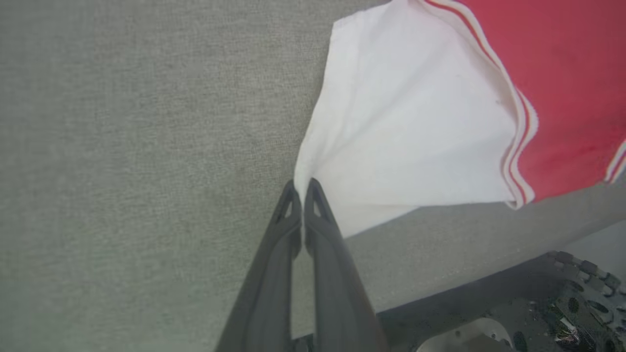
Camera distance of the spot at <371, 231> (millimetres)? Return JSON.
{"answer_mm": 157}
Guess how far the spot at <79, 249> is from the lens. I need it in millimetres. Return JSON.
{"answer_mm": 128}
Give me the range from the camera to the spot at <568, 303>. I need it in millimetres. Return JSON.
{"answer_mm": 383}
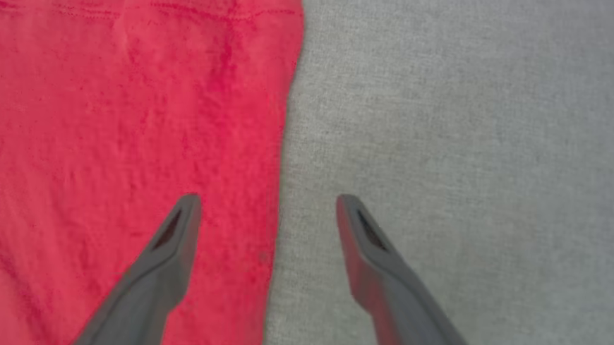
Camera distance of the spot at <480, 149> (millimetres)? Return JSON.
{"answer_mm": 213}
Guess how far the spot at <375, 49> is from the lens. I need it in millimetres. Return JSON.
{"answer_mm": 221}
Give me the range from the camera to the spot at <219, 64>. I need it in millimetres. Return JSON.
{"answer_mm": 209}
